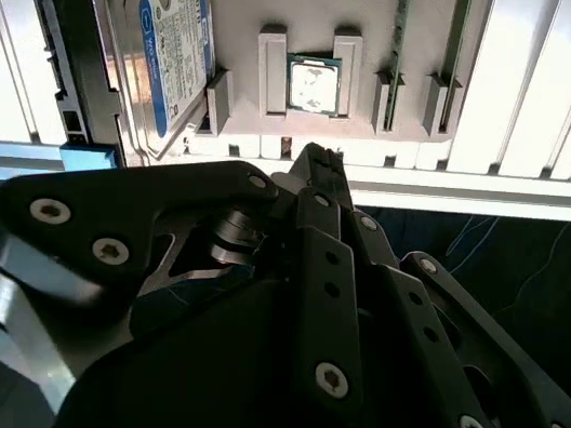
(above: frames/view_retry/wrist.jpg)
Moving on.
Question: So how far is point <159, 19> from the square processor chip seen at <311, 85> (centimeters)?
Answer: Approx. 12.3 centimeters.

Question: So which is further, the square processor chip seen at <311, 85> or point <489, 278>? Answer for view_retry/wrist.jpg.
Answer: Point <489, 278>.

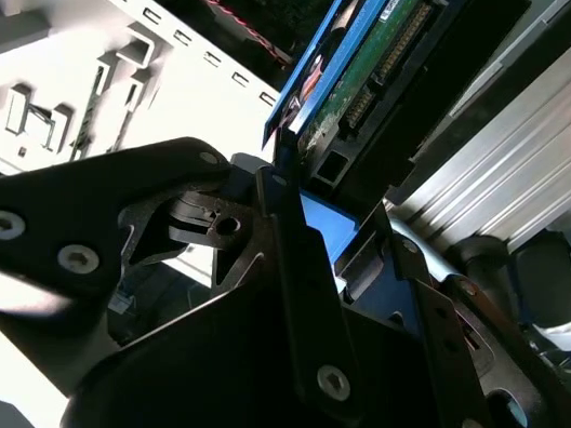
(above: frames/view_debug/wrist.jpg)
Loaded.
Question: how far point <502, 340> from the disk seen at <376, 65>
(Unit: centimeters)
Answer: Approx. 8.1 centimeters.

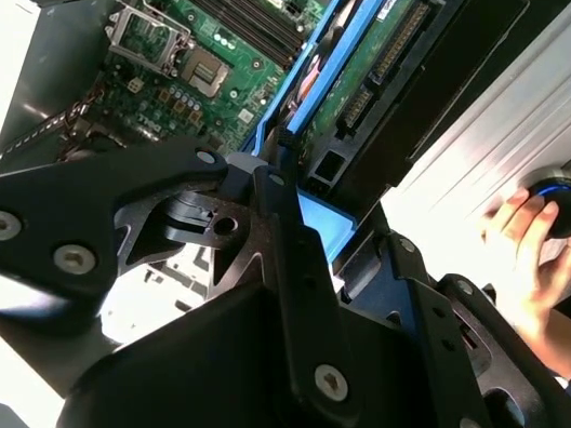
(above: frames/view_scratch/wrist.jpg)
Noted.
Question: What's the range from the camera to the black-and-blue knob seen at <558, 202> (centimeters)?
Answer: Approx. 42.9 centimeters.

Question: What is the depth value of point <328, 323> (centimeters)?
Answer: Approx. 7.7 centimeters.

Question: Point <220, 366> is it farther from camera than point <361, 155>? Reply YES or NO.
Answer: NO.

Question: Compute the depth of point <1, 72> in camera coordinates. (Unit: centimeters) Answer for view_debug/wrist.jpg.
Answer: Approx. 45.6 centimeters.

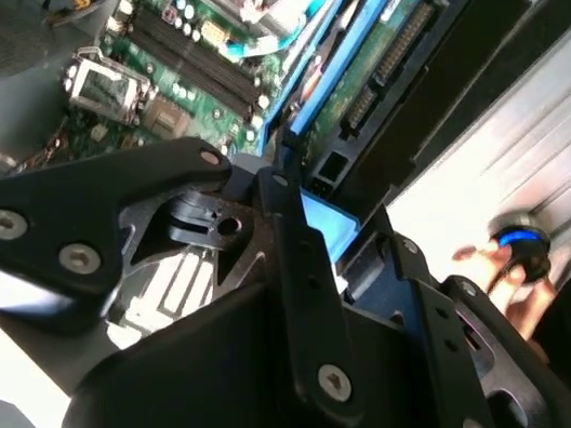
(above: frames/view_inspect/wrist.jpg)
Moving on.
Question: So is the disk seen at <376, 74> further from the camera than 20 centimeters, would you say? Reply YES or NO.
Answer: NO.

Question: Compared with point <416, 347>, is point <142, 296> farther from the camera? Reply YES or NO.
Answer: YES.

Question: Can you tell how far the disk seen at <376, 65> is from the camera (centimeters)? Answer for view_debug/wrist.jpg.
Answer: Approx. 12.0 centimeters.

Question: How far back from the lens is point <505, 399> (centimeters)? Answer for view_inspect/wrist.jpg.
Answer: Approx. 9.8 centimeters.

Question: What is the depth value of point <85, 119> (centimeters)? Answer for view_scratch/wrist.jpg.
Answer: Approx. 45.1 centimeters.

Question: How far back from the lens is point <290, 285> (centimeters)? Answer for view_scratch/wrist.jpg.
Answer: Approx. 8.1 centimeters.

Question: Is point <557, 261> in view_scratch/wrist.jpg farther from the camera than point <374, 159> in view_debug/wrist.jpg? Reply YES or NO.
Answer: YES.

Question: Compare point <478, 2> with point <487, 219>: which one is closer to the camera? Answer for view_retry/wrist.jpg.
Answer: Point <478, 2>.

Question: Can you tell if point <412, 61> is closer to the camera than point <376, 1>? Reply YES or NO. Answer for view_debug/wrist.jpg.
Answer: YES.

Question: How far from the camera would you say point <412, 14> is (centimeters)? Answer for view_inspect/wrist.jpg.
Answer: Approx. 10.4 centimeters.

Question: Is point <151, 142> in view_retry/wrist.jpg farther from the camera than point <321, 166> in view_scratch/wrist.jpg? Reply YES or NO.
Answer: YES.

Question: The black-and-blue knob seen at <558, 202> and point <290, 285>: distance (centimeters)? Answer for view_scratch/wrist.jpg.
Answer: Approx. 44.5 centimeters.

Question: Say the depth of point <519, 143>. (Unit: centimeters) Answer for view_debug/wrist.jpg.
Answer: Approx. 47.5 centimeters.

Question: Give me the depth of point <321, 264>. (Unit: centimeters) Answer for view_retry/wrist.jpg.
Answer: Approx. 9.2 centimeters.

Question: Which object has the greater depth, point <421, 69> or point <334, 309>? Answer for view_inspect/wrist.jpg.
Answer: Point <421, 69>.

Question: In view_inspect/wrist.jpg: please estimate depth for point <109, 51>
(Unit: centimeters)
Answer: Approx. 39.6 centimeters.

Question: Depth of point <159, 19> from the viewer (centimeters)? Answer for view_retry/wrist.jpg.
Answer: Approx. 18.1 centimeters.

